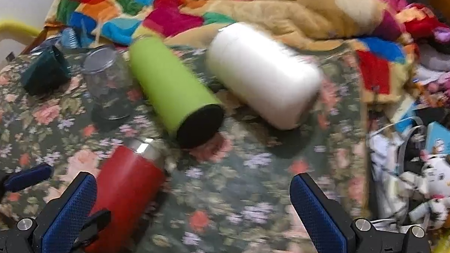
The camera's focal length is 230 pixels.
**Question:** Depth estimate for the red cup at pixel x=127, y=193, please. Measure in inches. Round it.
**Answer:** 8in

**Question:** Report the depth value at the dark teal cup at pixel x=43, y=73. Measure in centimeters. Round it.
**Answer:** 34cm

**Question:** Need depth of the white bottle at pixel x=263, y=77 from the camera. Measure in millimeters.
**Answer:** 236mm

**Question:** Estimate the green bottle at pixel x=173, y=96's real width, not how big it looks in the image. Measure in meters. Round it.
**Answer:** 0.06m

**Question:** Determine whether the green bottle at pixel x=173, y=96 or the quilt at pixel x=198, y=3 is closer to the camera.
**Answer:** the green bottle

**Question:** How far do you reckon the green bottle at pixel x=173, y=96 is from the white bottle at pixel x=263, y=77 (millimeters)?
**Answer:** 99mm

